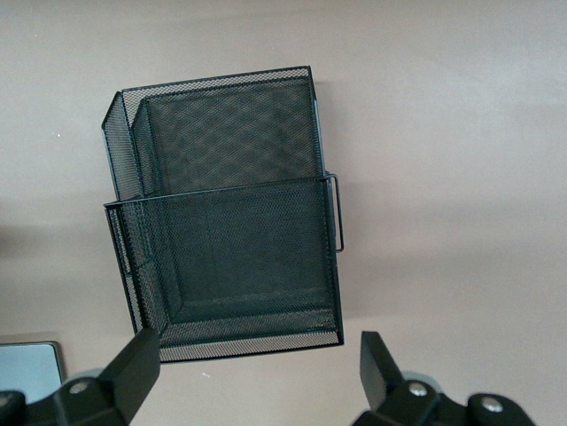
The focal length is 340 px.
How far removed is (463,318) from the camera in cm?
54.7

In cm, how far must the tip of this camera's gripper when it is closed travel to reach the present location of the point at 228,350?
28.0

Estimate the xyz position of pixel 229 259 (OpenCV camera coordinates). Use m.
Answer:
(-0.087, 0.070, 0.533)

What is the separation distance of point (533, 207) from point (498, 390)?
1.016 feet

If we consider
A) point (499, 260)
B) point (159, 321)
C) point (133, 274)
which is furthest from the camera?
point (499, 260)

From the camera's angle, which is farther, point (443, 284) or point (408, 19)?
point (443, 284)

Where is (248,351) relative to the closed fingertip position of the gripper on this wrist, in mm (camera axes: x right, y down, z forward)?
(-34, 105, 249)

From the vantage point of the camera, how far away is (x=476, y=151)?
0.501 metres

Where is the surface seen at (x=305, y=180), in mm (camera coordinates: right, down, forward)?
(21, -37, 379)

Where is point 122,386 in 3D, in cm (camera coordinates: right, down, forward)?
(-5.6, 5.9, 11.6)

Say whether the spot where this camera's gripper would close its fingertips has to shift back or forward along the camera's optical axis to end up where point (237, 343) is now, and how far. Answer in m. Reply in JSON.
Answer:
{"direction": "forward", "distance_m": 0.259}

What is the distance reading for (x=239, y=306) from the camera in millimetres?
540

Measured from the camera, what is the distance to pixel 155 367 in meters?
0.144

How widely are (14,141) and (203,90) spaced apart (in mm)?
301

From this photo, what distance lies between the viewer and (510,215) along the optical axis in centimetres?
51.6

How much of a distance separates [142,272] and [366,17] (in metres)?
0.457

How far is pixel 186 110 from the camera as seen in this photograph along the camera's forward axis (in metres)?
0.498

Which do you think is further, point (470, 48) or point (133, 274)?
point (470, 48)

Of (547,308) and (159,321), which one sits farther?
(547,308)

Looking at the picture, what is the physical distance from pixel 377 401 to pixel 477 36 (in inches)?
20.78

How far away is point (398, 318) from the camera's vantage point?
550 mm

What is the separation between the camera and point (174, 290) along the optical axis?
1.736ft

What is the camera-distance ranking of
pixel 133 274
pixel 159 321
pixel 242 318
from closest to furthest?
pixel 133 274
pixel 159 321
pixel 242 318

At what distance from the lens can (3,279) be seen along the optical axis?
0.556 m

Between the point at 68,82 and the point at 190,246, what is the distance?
298 mm

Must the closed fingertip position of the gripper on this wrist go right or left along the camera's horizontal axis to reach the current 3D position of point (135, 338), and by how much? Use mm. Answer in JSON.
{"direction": "left", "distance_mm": 49}

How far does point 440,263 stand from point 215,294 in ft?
1.170
